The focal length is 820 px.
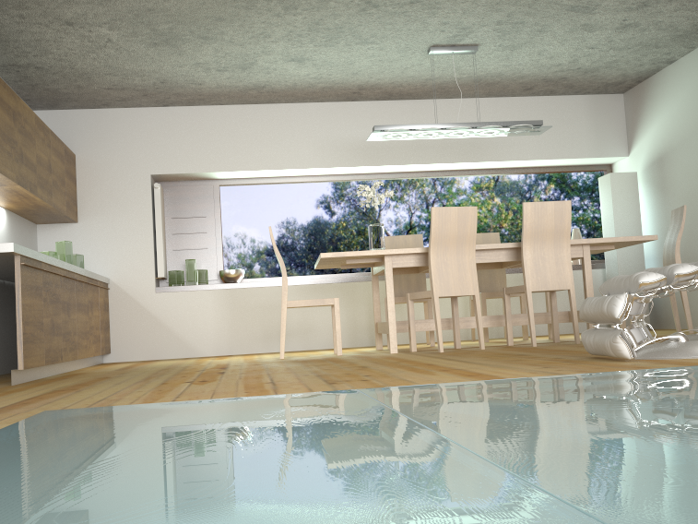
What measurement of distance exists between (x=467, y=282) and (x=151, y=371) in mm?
2270

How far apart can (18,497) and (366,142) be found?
23.3 feet

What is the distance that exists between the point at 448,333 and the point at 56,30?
4523mm

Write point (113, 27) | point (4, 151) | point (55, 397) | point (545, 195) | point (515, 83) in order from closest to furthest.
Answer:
point (55, 397) < point (4, 151) < point (113, 27) < point (515, 83) < point (545, 195)

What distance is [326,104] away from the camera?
8167 mm

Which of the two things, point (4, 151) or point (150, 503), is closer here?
point (150, 503)

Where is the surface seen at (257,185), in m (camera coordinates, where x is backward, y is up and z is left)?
(-8.44, 0.79, 0.95)

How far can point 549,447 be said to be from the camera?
1478 mm

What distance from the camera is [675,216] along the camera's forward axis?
6.76 m

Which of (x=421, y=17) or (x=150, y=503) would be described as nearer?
(x=150, y=503)

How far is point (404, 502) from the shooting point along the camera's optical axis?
3.62 ft

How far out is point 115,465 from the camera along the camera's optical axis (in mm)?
1556

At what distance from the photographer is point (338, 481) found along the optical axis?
1.28 meters

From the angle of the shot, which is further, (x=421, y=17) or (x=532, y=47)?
(x=532, y=47)

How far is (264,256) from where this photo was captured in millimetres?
8393

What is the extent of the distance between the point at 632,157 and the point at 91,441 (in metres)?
7.56

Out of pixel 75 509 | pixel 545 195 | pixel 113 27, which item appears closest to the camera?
pixel 75 509

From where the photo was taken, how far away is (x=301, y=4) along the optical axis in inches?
222

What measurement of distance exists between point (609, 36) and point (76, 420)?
5689mm

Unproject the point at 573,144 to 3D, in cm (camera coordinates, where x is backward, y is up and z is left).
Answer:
(-846, 121, -232)

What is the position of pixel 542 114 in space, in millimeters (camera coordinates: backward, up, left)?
(-8450, 1513, -1991)

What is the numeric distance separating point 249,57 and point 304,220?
2.22 metres

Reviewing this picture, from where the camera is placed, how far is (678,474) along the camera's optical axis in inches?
46.6
